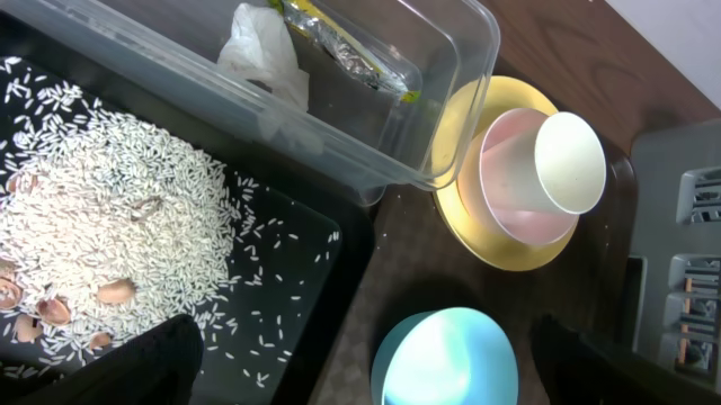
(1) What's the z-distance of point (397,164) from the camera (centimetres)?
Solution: 20.4 centimetres
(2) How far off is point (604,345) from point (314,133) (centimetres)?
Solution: 15.5 centimetres
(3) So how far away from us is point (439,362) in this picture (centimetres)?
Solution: 30.7 centimetres
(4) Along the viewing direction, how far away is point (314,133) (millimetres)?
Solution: 191 millimetres
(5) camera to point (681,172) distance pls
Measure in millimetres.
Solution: 403 millimetres
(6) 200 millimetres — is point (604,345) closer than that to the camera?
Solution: yep
